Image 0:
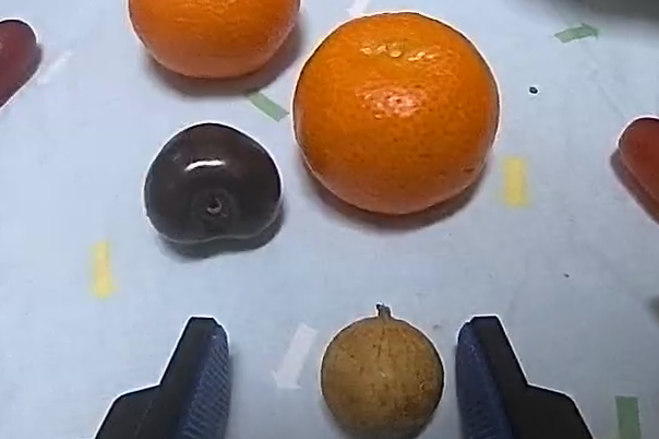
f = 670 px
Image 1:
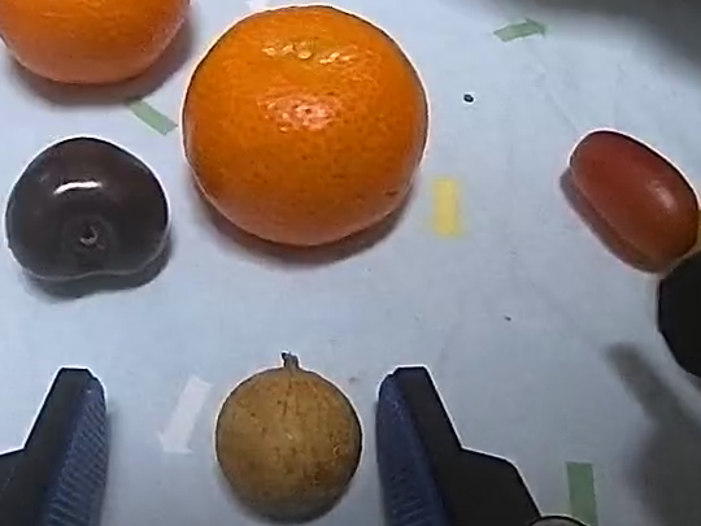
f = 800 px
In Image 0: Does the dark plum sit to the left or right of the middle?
left
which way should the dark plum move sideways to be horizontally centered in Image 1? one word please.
right
